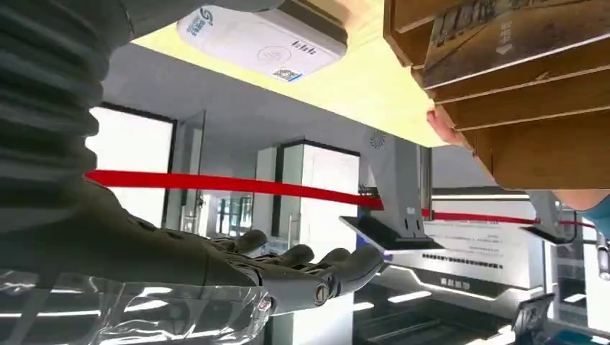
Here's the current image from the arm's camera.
What's the depth to pixel (288,152)? I need it in metres. Format: JSON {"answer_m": 4.0}
Which has the larger depth value, the card at (503,32) or pixel (103,143)? Format: JSON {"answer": "pixel (103,143)"}
Please tell me the depth of pixel (455,263) as seen from the camera. I need it in metres. Format: JSON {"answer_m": 7.7}
Which one's nearer, pixel (286,208) or pixel (444,238)? Format: JSON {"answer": "pixel (286,208)"}
Which is closest to the camera between pixel (414,150) and pixel (286,47)? Format: JSON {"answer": "pixel (286,47)"}
Tell me how far it is between the card at (503,32) and pixel (103,143). I need it in metres. Format: JSON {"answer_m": 3.3}
For the log: distance between pixel (455,263) and pixel (444,238)? I need it in metres. Format: JSON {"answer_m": 0.6}
